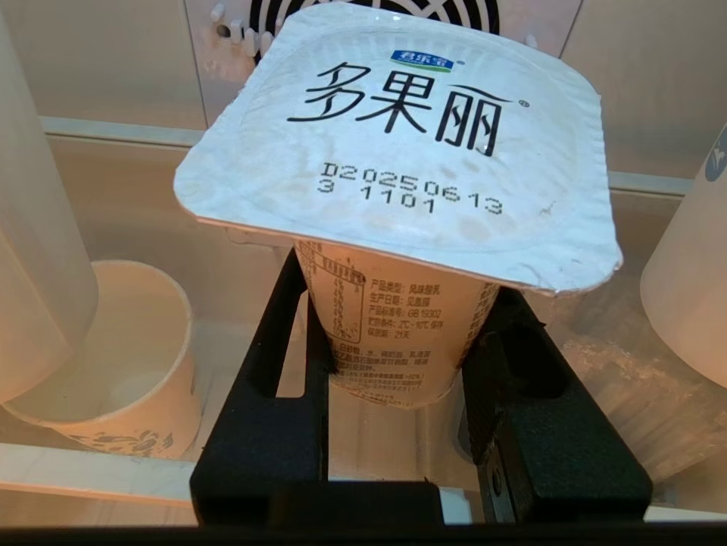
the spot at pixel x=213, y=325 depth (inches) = 11.5
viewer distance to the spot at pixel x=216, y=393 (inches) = 10.9
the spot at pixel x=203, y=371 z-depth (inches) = 11.0
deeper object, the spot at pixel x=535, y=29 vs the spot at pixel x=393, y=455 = spot at pixel x=393, y=455
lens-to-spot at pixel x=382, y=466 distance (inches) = 10.2
